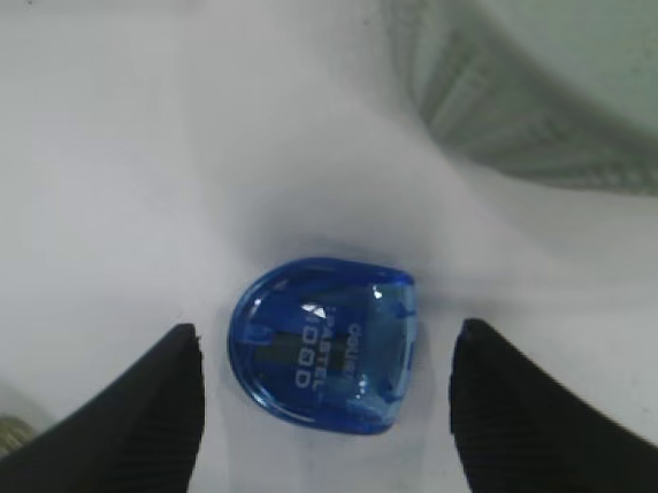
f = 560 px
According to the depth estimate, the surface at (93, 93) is 0.140 m from the camera.
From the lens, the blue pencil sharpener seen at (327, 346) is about 0.121 m away.
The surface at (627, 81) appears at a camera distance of 0.132 m.
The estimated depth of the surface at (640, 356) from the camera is 0.137 m.
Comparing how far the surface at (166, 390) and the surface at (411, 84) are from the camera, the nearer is the surface at (166, 390).
